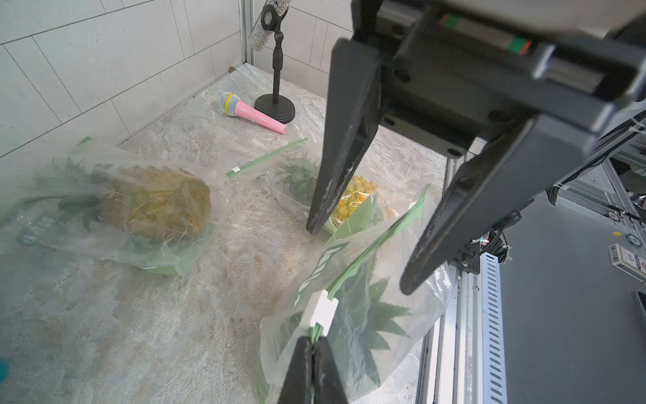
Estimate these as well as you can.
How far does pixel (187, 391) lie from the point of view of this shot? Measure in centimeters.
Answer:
29.4 cm
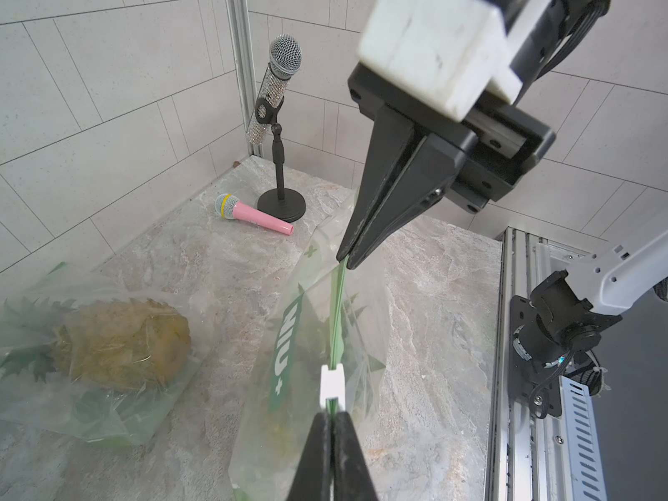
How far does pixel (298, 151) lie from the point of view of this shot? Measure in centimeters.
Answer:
81.3 cm
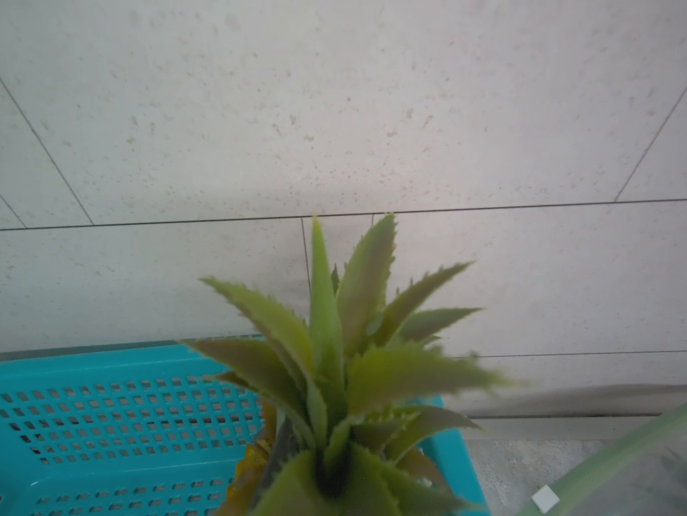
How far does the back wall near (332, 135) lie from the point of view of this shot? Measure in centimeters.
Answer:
13.5 cm
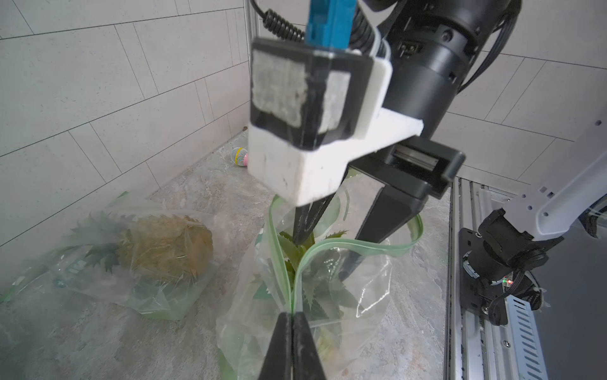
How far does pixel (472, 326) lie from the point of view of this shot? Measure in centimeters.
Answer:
37.5 cm
